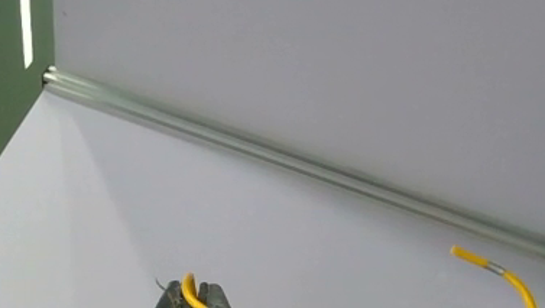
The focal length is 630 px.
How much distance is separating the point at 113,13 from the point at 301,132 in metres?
0.35

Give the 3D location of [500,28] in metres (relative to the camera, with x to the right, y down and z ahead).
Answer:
(0.286, -0.157, 0.854)

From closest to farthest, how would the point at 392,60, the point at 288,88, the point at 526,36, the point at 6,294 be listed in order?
1. the point at 6,294
2. the point at 526,36
3. the point at 392,60
4. the point at 288,88

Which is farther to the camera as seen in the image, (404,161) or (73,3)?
(404,161)

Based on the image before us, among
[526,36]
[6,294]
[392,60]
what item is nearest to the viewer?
[6,294]

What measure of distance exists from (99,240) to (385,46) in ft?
1.60

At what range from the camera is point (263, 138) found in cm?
106.4

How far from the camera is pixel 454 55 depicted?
0.89m

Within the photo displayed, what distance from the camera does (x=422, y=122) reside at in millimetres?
977

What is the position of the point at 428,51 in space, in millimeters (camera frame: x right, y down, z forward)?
(208, -136, 897)

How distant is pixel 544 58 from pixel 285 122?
0.37 metres

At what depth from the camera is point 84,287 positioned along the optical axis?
32.69 inches

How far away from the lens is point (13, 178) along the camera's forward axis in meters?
0.92

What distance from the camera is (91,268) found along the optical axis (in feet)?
2.80

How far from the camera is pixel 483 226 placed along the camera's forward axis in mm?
1076

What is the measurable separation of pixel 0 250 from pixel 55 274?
0.280ft

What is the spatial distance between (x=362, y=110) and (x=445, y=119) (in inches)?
4.78

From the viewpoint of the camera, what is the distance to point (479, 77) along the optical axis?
908 mm

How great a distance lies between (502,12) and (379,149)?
0.922ft

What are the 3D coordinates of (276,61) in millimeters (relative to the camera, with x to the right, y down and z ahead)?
(3, -135, 952)

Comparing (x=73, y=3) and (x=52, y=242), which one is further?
(x=73, y=3)

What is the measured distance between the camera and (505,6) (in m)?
0.83

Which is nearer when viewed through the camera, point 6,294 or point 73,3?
point 6,294
